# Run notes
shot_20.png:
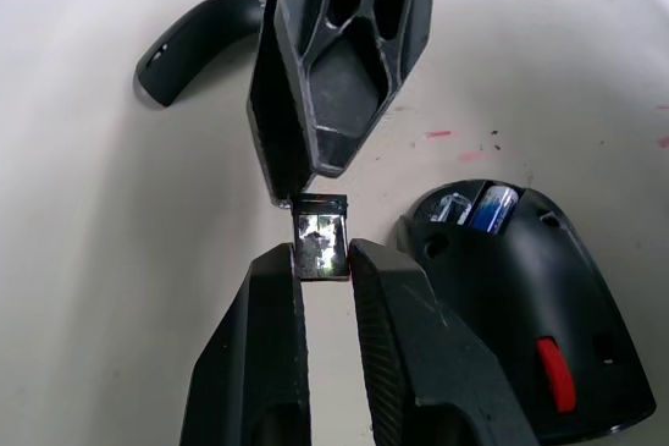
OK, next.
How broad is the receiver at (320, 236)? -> around 1.1 cm
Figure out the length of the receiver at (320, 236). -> around 1.8 cm
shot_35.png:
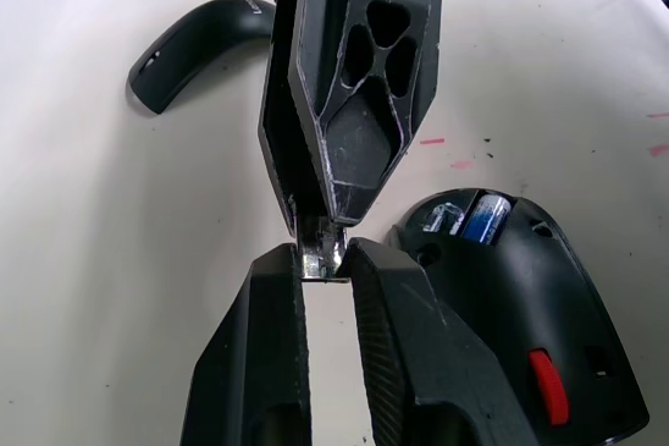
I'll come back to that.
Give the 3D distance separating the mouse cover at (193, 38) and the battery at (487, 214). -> around 20.7 cm
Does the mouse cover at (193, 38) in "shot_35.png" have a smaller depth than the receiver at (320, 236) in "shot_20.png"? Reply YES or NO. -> NO
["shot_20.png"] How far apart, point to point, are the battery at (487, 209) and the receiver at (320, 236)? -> around 10.2 cm
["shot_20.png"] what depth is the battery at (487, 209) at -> around 17.7 cm
